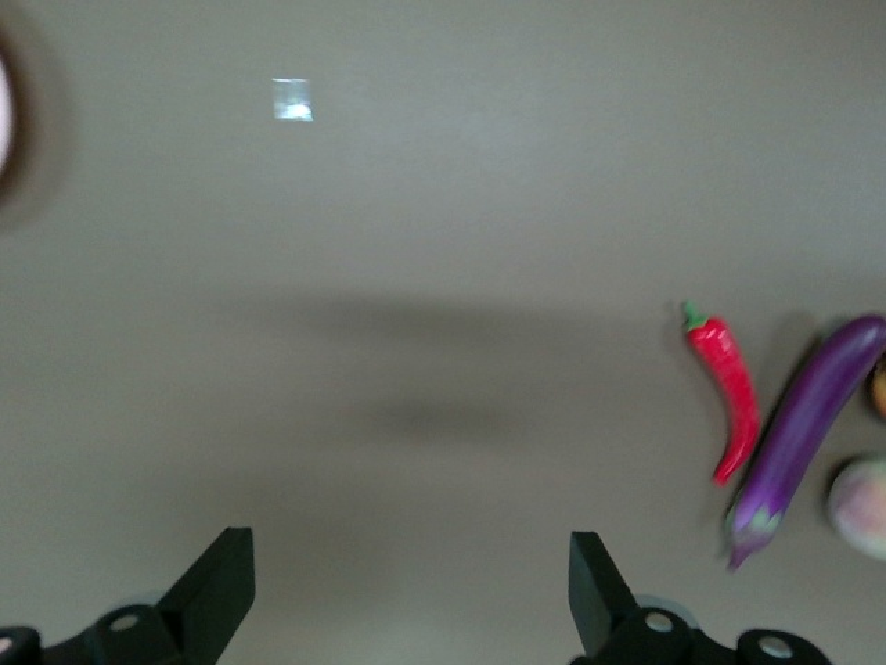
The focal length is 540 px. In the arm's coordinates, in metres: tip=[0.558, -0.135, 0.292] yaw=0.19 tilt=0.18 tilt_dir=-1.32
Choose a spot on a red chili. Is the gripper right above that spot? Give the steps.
Red chili: pixel (712, 340)
Where the gripper would land: (430, 319)
Gap right in the picture ≈ 0.230 m
Gap up in the picture ≈ -0.018 m
Picture right, in the arm's axes = (cos(yaw), sin(yaw)) = (cos(0.19), sin(0.19)) = (0.982, 0.189)
Picture up, in the arm's axes = (-sin(yaw), cos(yaw)) = (-0.189, 0.982)
Move = gap right × picture right + gap up × picture up = 0.230 × (0.982, 0.189) + (-0.018) × (-0.189, 0.982) = (0.229, 0.026) m
Goal = tip + move = (0.558, -0.135) + (0.229, 0.026) = (0.787, -0.109) m
Distance to move = √(0.229² + 0.026²) = 0.230 m
Lined up (within 0.02 m)? 0.230 ≥ 0.02, so no
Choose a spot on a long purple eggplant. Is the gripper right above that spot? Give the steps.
Long purple eggplant: pixel (845, 359)
Where the gripper would land: (430, 319)
Gap right in the picture ≈ 0.329 m
Gap up in the picture ≈ -0.031 m
Picture right, in the arm's axes = (cos(yaw), sin(yaw)) = (cos(0.19), sin(0.19)) = (0.982, 0.189)
Picture up, in the arm's axes = (-sin(yaw), cos(yaw)) = (-0.189, 0.982)
Move = gap right × picture right + gap up × picture up = 0.329 × (0.982, 0.189) + (-0.031) × (-0.189, 0.982) = (0.329, 0.032) m
Goal = tip + move = (0.558, -0.135) + (0.329, 0.032) = (0.887, -0.103) m
Distance to move = √(0.329² + 0.032²) = 0.331 m
Lined up (within 0.02 m)? 0.331 ≥ 0.02, so no
